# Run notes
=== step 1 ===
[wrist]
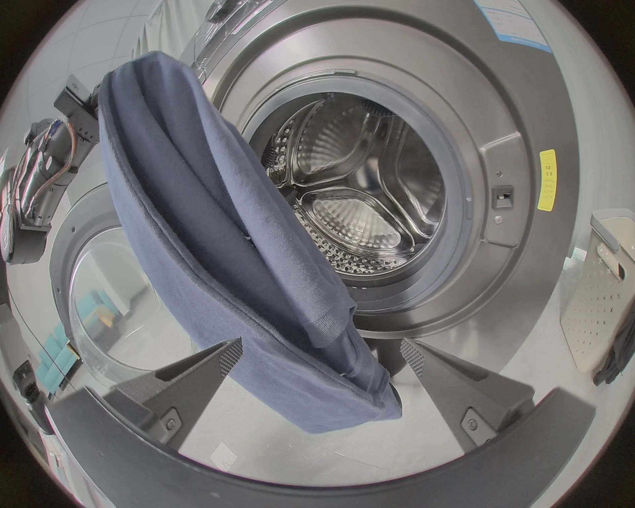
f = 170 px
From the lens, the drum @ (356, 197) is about four hundred sixty-nine millimetres away.
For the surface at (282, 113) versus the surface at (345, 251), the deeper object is the surface at (345, 251).
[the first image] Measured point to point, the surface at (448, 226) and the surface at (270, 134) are two hundred forty-nine millimetres apart.
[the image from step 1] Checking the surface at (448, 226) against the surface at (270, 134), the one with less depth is the surface at (448, 226).
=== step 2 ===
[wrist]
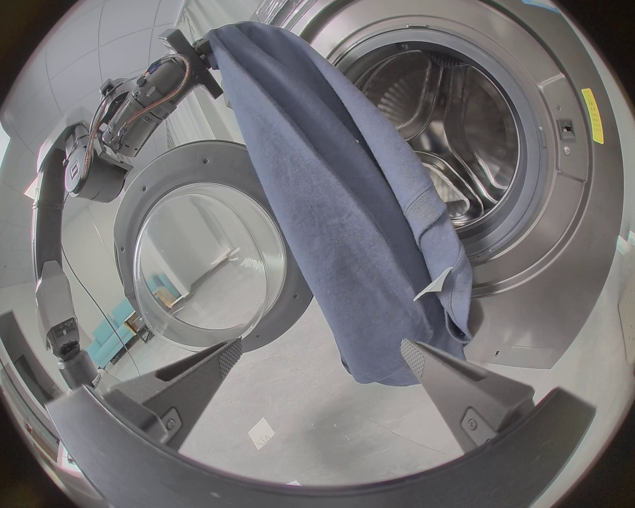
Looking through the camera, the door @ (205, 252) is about two hundred ninety millimetres away.
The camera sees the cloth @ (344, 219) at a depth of one hundred twenty-eight millimetres.
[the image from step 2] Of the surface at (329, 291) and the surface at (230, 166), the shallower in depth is the surface at (329, 291).
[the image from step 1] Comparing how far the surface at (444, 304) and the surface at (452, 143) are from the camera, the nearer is the surface at (452, 143).
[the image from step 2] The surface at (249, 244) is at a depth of three hundred seven millimetres.
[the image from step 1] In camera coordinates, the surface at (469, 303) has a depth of one hundred sixty-eight millimetres.
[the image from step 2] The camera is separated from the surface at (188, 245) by two hundred seventy-six millimetres.
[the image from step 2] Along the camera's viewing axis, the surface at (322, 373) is four hundred eighty-three millimetres out.
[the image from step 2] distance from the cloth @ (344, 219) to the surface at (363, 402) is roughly four hundred eighty-four millimetres
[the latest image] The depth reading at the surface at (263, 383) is five hundred thirty-five millimetres.
